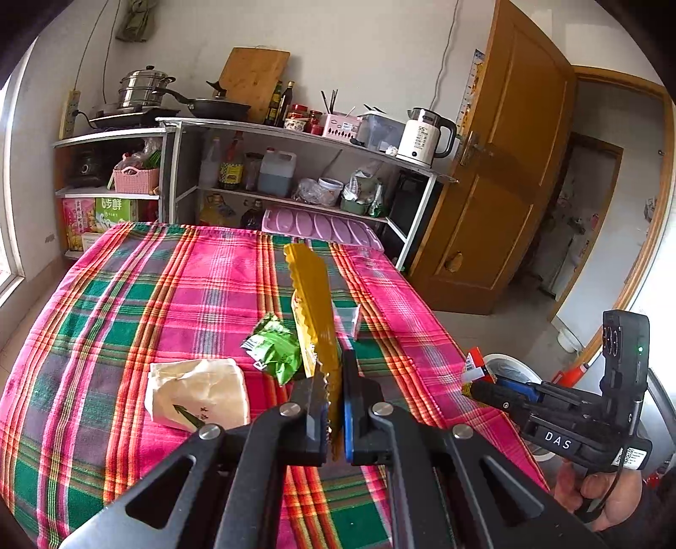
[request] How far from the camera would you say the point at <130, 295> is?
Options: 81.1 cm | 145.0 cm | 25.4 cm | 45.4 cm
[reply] 25.4 cm
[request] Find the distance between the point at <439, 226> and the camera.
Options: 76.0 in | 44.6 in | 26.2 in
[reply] 44.6 in
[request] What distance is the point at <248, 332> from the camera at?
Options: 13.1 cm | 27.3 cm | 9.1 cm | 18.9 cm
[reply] 27.3 cm
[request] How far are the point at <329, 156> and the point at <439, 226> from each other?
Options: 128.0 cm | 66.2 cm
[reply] 66.2 cm
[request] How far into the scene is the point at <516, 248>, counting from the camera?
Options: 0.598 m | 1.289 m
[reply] 1.289 m
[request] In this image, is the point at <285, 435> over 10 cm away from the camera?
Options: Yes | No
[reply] No
